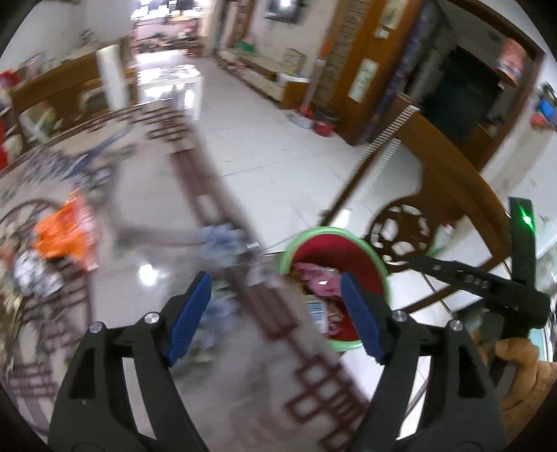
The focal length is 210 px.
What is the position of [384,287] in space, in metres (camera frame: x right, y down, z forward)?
(0.224, 0.142, 0.390)

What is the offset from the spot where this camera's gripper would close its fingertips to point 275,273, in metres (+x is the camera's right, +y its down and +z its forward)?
(-0.001, 0.034, 0.136)

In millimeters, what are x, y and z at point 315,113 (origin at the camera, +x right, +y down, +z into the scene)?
(405, -1103, 2012)

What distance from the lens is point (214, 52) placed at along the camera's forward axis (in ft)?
11.071

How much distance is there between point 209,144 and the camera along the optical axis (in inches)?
63.66

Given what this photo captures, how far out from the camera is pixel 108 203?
257 mm

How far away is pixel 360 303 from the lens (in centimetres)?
9.0

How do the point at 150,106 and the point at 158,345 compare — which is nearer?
the point at 158,345

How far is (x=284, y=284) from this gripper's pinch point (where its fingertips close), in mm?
137

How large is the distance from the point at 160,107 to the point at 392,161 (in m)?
2.470

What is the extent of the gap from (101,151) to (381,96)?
2.398 m

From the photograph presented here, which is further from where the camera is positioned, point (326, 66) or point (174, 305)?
point (326, 66)

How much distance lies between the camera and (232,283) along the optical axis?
0.244 m

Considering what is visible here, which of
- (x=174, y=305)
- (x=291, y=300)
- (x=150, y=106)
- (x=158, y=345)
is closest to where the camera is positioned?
(x=158, y=345)

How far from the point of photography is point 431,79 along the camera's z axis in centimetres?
207.4

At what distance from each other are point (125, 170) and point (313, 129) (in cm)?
210.6

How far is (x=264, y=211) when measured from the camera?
4.421 ft

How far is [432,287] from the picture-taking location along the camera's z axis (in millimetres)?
1268

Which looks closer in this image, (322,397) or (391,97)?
(322,397)

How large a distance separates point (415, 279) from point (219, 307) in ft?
5.069

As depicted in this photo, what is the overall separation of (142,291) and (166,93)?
208.0 centimetres

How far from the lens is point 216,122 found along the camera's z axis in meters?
1.830

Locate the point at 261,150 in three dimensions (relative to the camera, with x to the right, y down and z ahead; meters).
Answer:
(-0.125, -0.562, 1.696)

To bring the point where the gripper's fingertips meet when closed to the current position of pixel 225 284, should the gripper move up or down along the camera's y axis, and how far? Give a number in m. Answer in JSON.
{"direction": "down", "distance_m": 0.042}

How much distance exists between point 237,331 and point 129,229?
197 millimetres

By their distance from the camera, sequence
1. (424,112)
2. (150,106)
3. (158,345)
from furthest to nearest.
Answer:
1. (424,112)
2. (150,106)
3. (158,345)

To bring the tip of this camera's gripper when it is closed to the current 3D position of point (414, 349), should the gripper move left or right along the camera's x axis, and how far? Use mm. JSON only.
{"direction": "right", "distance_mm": 49}
